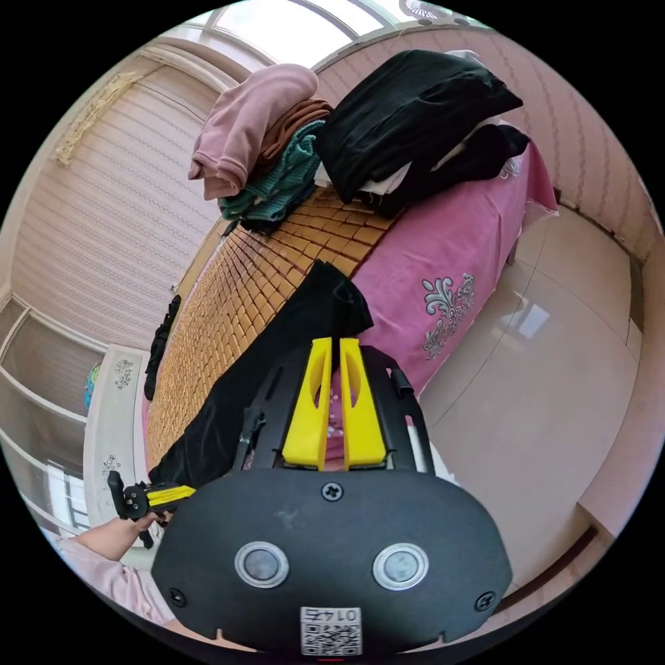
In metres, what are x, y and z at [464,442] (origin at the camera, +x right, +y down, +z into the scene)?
(0.348, 0.272, 0.395)

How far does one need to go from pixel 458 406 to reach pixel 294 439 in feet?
1.757

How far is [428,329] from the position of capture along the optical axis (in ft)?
0.542

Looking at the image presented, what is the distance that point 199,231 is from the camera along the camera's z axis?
3.785 ft

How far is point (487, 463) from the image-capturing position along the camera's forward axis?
33.7cm

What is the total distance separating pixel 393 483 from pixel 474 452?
1.780ft

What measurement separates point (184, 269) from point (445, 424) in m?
1.930

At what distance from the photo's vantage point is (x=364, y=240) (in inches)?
7.46

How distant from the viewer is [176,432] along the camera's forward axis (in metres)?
0.388

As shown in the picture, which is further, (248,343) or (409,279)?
(248,343)

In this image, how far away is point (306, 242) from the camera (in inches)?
10.07

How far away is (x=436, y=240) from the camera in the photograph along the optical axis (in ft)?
0.495

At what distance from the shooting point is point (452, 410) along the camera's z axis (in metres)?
0.443

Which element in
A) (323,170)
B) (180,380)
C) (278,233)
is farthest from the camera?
(180,380)

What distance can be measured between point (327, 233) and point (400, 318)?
15.5cm

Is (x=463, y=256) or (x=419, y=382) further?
(x=419, y=382)

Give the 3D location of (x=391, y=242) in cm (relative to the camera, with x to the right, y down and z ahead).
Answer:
(5.8, -9.5, 17.2)

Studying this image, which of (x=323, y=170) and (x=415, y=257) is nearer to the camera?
(x=415, y=257)

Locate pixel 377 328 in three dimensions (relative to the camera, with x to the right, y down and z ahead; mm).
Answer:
(39, -9, 164)

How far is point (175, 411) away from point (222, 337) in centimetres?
34.5

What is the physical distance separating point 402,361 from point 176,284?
1.861 m

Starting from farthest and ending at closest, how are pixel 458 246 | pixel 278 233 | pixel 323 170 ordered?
pixel 278 233, pixel 323 170, pixel 458 246

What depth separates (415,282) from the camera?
0.156 meters
